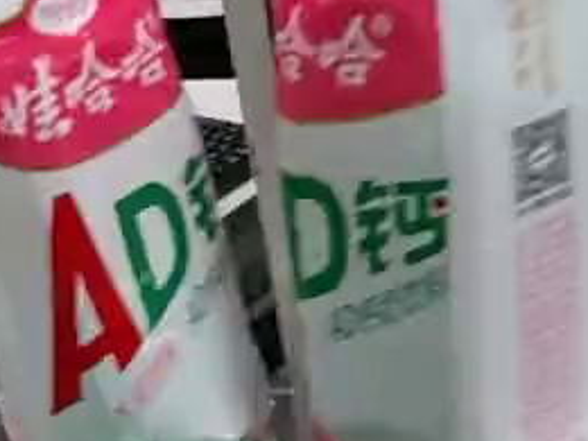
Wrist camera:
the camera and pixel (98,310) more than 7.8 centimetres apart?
Yep
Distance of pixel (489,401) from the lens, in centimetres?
16.5 centimetres.
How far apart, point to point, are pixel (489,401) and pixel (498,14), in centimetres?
Around 6.8 centimetres, point to point.
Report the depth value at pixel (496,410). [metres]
0.166 metres, roughly.
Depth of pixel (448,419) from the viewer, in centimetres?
16.7 centimetres.
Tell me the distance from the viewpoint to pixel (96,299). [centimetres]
That's 16.0 centimetres.
